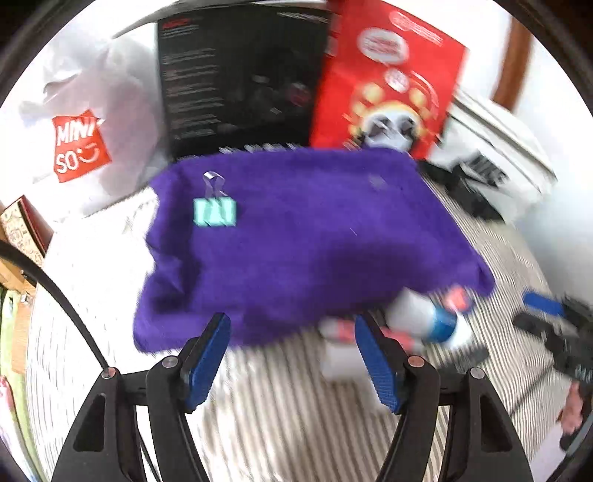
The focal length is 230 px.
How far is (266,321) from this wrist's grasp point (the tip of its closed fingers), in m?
0.029

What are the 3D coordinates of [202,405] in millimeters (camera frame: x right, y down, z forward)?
(-69, 113, 137)

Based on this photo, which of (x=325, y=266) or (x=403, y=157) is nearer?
(x=325, y=266)

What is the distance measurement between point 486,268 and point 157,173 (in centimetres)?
45.5

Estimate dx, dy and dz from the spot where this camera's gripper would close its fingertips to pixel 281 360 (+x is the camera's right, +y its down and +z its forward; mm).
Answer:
(-8, 46, 35)

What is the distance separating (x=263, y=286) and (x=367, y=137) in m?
0.264

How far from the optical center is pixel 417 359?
0.232ft

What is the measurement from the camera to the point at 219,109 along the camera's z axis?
0.237 m

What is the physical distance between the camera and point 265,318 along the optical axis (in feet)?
0.501

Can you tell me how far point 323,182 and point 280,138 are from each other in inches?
3.67

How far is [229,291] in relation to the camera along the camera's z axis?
0.190 m

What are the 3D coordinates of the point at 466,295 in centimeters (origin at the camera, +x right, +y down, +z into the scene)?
(18.8, 4.1, 19.1)

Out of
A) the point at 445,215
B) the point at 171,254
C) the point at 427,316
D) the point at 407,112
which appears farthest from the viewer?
the point at 407,112

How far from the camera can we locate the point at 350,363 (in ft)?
0.489

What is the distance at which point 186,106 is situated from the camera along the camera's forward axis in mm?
219

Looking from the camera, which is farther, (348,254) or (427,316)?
(348,254)

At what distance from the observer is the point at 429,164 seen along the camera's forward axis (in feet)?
1.103

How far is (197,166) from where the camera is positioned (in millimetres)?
246

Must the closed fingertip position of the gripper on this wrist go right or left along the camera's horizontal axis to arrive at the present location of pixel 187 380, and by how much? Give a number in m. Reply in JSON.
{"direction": "left", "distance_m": 0.036}

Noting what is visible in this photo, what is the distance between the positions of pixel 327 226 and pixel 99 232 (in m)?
0.294

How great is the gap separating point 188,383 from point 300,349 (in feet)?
0.395

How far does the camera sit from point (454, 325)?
155 millimetres

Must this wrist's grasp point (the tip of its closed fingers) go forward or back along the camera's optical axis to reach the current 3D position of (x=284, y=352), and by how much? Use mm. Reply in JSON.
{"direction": "forward", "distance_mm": 40}

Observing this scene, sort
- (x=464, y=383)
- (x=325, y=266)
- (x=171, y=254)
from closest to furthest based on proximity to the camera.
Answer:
(x=464, y=383), (x=171, y=254), (x=325, y=266)

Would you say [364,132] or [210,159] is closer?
[210,159]

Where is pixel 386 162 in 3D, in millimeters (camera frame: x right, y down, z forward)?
(139, -140, 297)

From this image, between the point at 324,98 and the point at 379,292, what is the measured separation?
0.250m
